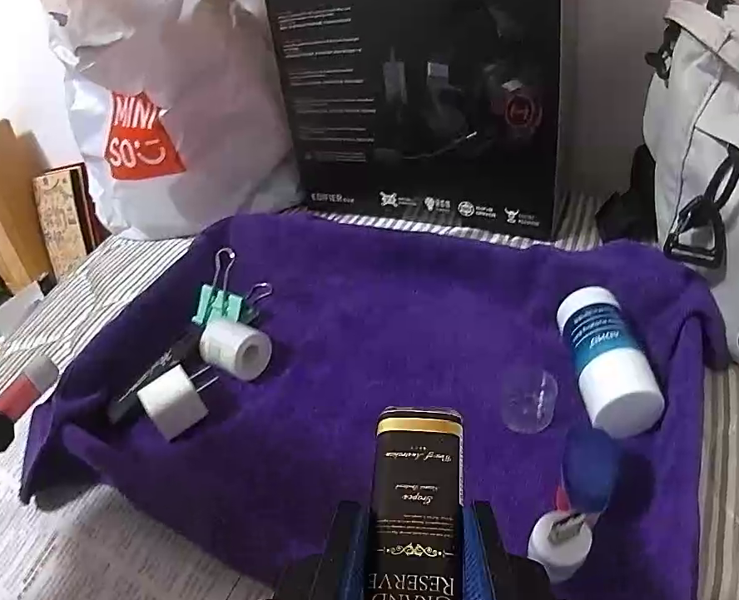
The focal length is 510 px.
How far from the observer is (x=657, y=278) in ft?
0.820

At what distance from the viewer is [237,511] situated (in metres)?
0.220

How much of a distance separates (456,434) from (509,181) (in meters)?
0.262

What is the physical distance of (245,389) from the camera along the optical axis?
0.282 metres

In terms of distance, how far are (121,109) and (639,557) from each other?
1.488 ft

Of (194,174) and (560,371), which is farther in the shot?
(194,174)

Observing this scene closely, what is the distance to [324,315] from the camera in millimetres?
320

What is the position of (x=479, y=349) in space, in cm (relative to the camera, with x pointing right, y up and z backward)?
(6.1, -2.6, -27.7)

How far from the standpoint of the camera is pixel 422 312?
30.8cm

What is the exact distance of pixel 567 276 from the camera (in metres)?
0.274

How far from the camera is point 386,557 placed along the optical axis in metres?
0.107

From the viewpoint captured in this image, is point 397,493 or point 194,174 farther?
point 194,174

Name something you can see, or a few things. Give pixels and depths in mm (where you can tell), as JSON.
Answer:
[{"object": "white plug adapter", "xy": [173, 404], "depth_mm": 252}, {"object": "clear cap", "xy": [529, 401]}, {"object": "blue capped USB stick", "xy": [575, 499], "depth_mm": 168}]

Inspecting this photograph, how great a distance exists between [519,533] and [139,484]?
172 mm

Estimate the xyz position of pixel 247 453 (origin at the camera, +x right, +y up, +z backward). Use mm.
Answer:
(-63, -76, -245)

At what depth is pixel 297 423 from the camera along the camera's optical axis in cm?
25.6

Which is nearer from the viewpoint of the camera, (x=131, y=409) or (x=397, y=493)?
(x=397, y=493)

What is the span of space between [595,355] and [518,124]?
173 millimetres
